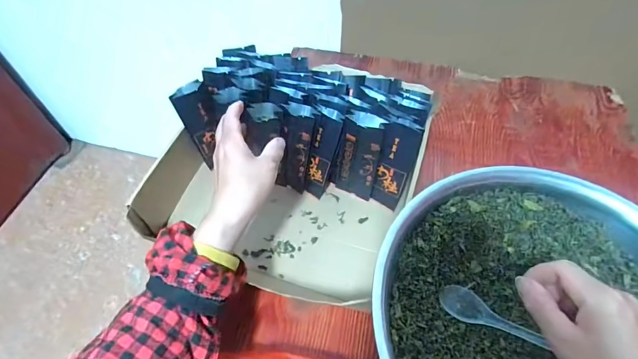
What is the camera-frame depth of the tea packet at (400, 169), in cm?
47.2
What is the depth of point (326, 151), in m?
0.476
